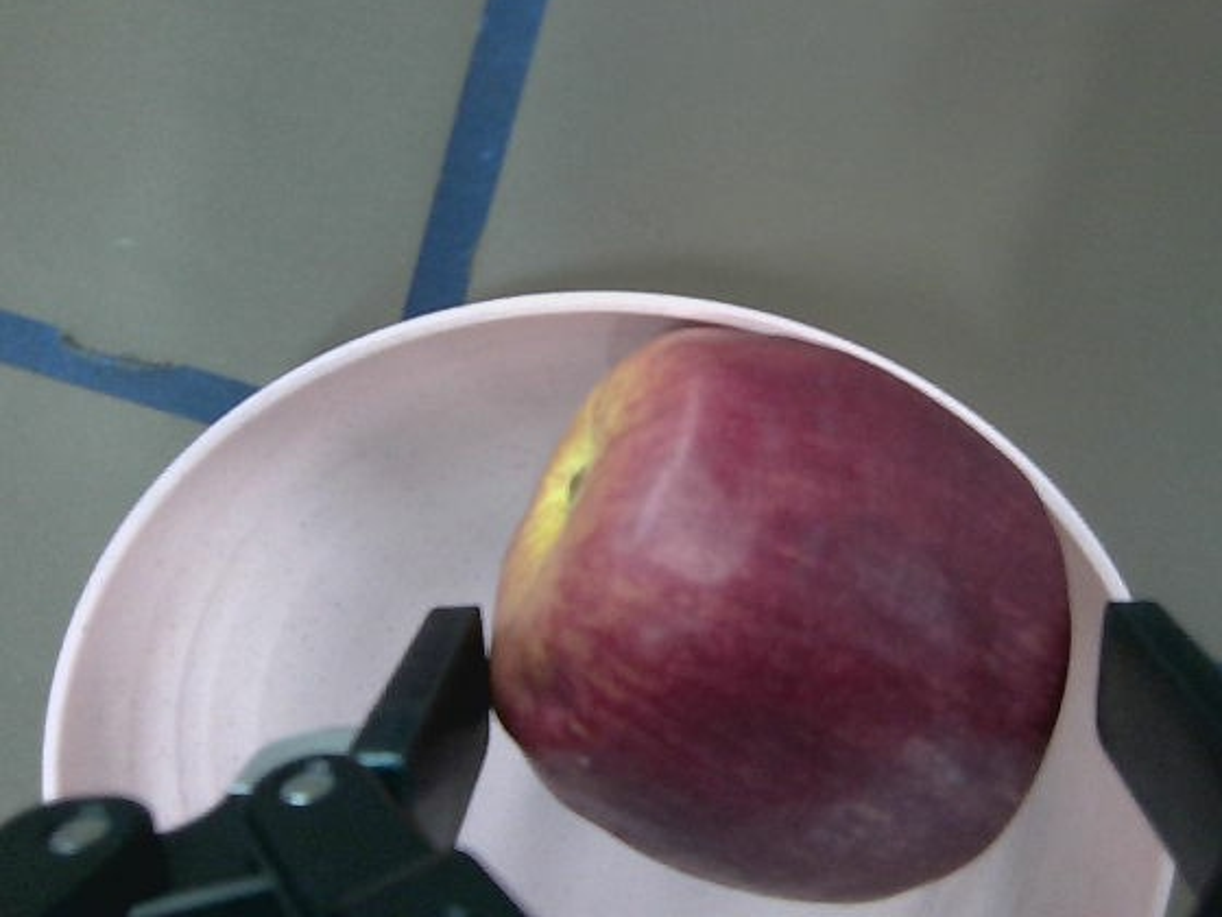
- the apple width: 8 cm.
